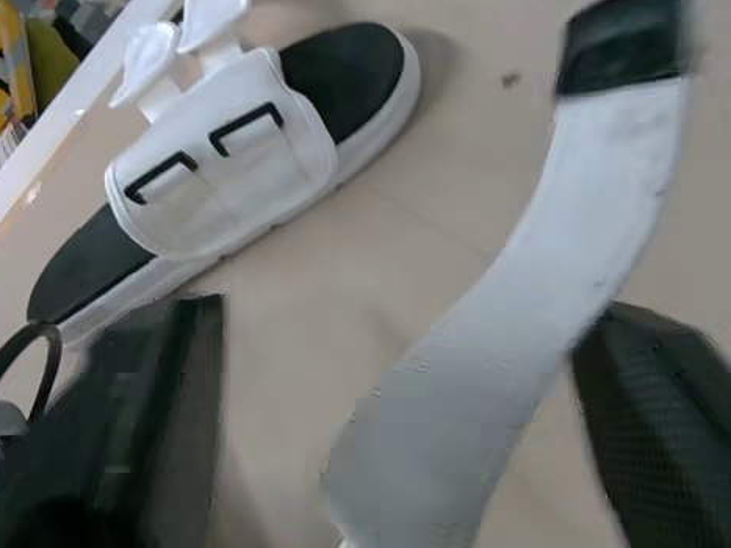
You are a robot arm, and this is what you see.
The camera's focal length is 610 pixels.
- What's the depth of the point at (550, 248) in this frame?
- Its depth is about 8.7cm.
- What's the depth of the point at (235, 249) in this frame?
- Its depth is about 30.8cm.
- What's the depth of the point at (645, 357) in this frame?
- Its depth is about 7.6cm.
